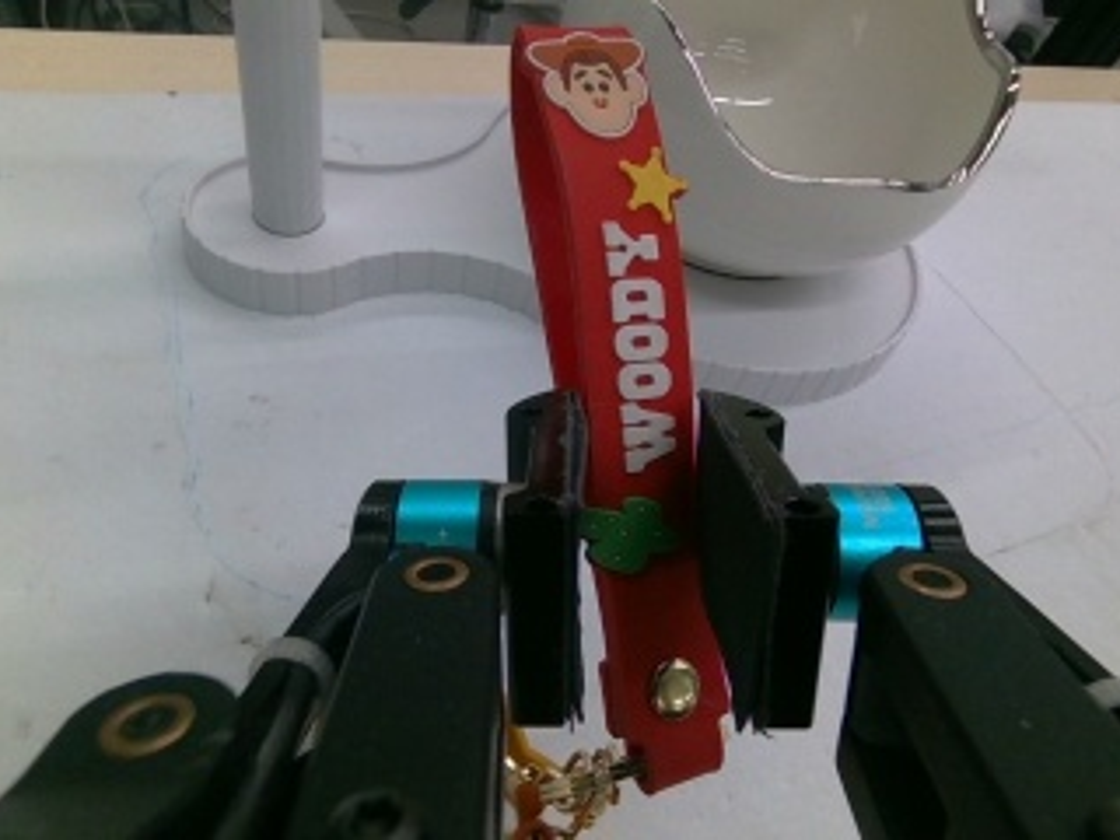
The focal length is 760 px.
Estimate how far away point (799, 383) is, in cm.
23.7
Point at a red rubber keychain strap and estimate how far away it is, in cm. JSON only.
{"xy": [596, 180], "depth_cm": 9.8}
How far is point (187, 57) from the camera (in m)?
0.312
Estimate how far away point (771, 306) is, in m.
0.249
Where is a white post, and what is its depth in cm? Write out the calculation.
Pixel: (281, 99)
Edges: (247, 119), (321, 118)
Apparent size = √((321 - 247)² + (119 - 118)²) = 74 px
Real size ≈ 1.8 cm
Distance from the camera = focal length · real size / apparent size = 760 · 1.8 / 74 = 18.5 cm
